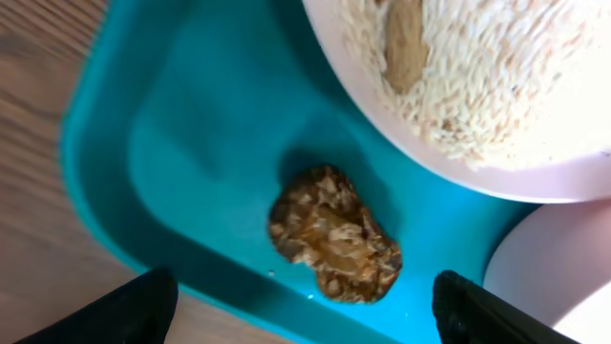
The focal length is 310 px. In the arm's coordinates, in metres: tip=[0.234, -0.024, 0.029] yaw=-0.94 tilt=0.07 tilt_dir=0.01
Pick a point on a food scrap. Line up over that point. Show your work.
Food scrap: pixel (334, 234)
Where the gripper would land: (301, 243)
Error right in the image ≈ 0.012 m
Error up in the image ≈ 0.003 m
Image right, in the arm's axes = (cos(yaw), sin(yaw)) = (cos(-0.94), sin(-0.94)) = (0.590, -0.808)
Image up, in the arm's axes = (-sin(yaw), cos(yaw)) = (0.808, 0.590)
Move = error right * image right + error up * image up = 0.012 * (0.590, -0.808) + 0.003 * (0.808, 0.590) = (0.010, -0.008) m
Target = tip + move = (0.234, -0.024) + (0.010, -0.008) = (0.244, -0.032) m
Length of the move = sqrt(0.010^2 + (-0.008)^2) = 0.013 m
Lined up before moving (within 0.02 m)? 0.013 < 0.02, so yes
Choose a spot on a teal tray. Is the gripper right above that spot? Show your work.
Teal tray: pixel (182, 143)
Where the gripper would land: (301, 243)
Error right in the image ≈ -0.044 m
Error up in the image ≈ 0.032 m
Image right, in the arm's axes = (cos(yaw), sin(yaw)) = (cos(-0.94), sin(-0.94)) = (0.590, -0.808)
Image up, in the arm's axes = (-sin(yaw), cos(yaw)) = (0.808, 0.590)
Move = error right * image right + error up * image up = -0.044 * (0.590, -0.808) + 0.032 * (0.808, 0.590) = (0.000, 0.054) m
Target = tip + move = (0.234, -0.024) + (0.000, 0.054) = (0.234, 0.030) m
Length of the move = sqrt(0.000^2 + 0.054^2) = 0.054 m
Lined up (within 0.02 m)? 0.054 >= 0.02, so no
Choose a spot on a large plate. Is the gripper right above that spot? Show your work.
Large plate: pixel (535, 166)
Where the gripper would land: (301, 243)
Error right in the image ≈ 0.090 m
Error up in the image ≈ 0.025 m
Image right, in the arm's axes = (cos(yaw), sin(yaw)) = (cos(-0.94), sin(-0.94)) = (0.590, -0.808)
Image up, in the arm's axes = (-sin(yaw), cos(yaw)) = (0.808, 0.590)
Move = error right * image right + error up * image up = 0.090 * (0.590, -0.808) + 0.025 * (0.808, 0.590) = (0.073, -0.058) m
Target = tip + move = (0.234, -0.024) + (0.073, -0.058) = (0.307, -0.082) m
Length of the move = sqrt(0.073^2 + (-0.058)^2) = 0.093 m
Lined up (within 0.02 m)? 0.093 >= 0.02, so no
